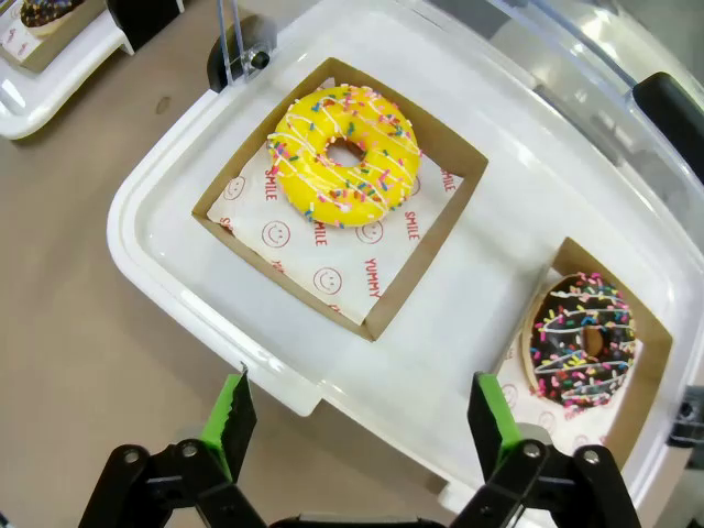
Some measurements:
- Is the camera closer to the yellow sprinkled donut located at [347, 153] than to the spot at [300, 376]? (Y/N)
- N
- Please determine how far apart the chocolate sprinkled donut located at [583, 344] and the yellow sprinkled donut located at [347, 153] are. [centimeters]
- My estimate is 20.3 centimeters.
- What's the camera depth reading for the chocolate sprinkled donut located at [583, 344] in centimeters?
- Close to 23.1 centimeters.
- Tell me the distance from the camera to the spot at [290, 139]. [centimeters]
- Its depth is about 22.4 centimeters.
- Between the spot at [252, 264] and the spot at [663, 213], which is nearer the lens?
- Closer: the spot at [252, 264]
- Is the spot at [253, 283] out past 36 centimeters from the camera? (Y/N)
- N
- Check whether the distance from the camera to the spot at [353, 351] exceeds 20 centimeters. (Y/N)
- Y
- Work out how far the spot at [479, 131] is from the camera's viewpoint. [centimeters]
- Its depth is about 28.3 centimeters.
